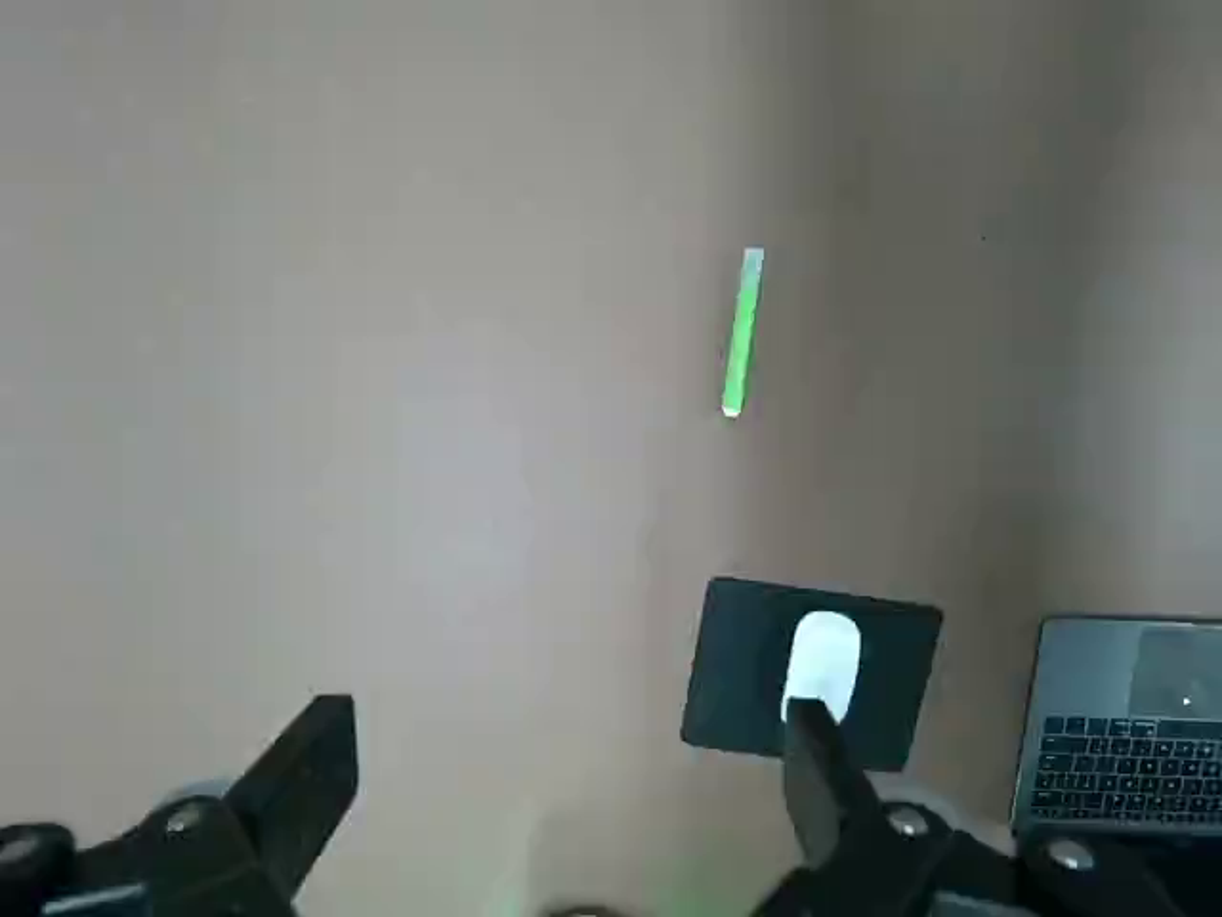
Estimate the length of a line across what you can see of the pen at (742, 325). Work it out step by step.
Physical size ≈ 13.5 cm
Edge pixels: (730, 417), (753, 247)
Size in pixels = √((753 - 730)² + (417 - 247)²) = 172 px
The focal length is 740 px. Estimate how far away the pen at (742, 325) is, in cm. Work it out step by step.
Depth = focal length × physical size / size in pixels = 740 × 13.5 / 172 = 58.1 cm
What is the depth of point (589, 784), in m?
0.683
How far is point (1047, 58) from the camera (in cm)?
55.2
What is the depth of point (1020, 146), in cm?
56.5
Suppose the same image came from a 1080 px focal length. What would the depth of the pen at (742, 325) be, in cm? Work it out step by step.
Depth = focal length × physical size / size in pixels = 1080 × 13.5 / 172 = 84.8 cm
